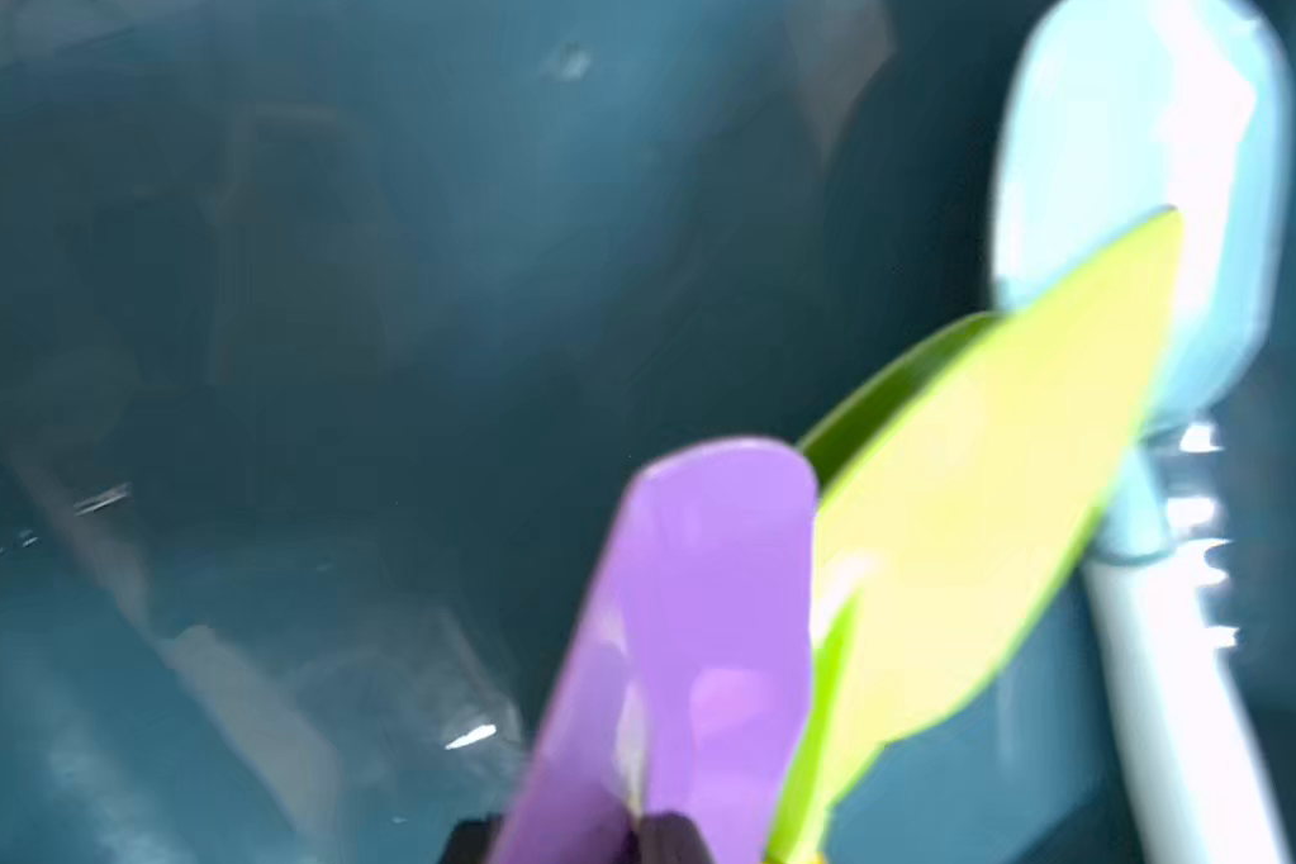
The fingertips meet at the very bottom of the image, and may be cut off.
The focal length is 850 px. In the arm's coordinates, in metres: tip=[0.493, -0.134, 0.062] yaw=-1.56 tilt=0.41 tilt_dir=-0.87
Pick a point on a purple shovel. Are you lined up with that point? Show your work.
Purple shovel: at (677, 710)
Going straight down, the gripper lands at: (484, 655)
Gap right in the picture ≈ 0.010 m
Gap up in the picture ≈ 0.018 m (measured in the arm's xy plane; from this camera angle, the point appears below the landing spot)
Picture right, in the arm's axes = (cos(yaw), sin(yaw)) = (cos(-1.56), sin(-1.56)) = (0.011, -1.000)
Picture up, in the arm's axes = (-sin(yaw), cos(yaw)) = (1.000, 0.011)
Move = gap right × picture right + gap up × picture up = 0.010 × (0.011, -1.000) + 0.018 × (1.000, 0.011) = (0.018, -0.010) m
Goal = tip + move = (0.493, -0.134) + (0.018, -0.010) = (0.511, -0.144) m
Distance to move = √(0.018² + (-0.010)²) = 0.021 m
Lined up (within 0.02 m)? 0.021 ≥ 0.02, so no
